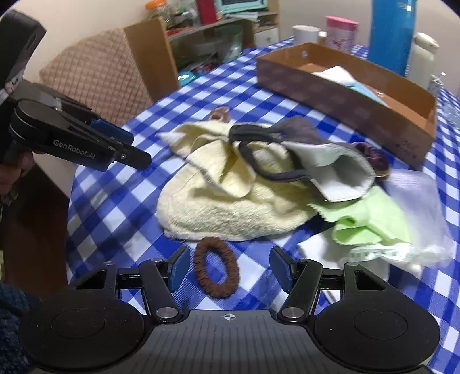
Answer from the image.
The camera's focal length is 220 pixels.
How far do you reckon the cardboard box @ (404, 127) is from the dark brown fabric scrunchie @ (221, 291)? 31.2 centimeters.
Determine the physical width of the dark brown fabric scrunchie. 3.9 centimeters.
Which of the cardboard box @ (404, 127) and the pink container is at the front, depth-wise? The cardboard box.
How far away does the dark brown fabric scrunchie sit from the point where this was shot? 17.7 centimeters.
